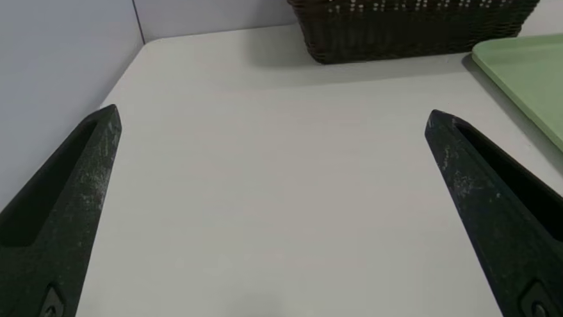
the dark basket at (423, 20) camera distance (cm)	45.0
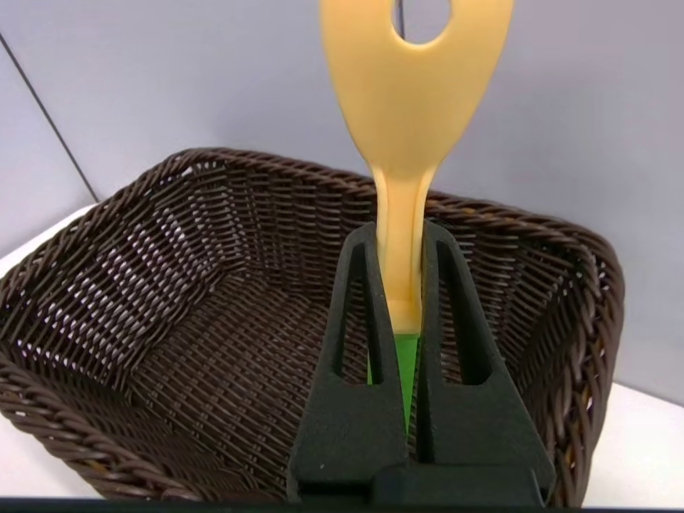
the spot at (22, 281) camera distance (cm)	26.1
